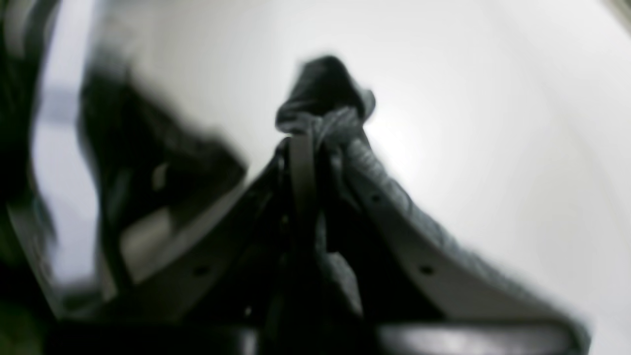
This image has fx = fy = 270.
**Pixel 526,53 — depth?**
0.261 metres

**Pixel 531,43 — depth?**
0.267 metres

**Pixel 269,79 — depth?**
0.219 metres

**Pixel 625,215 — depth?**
0.207 metres

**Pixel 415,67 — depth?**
0.241 metres

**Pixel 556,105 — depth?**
0.241 metres

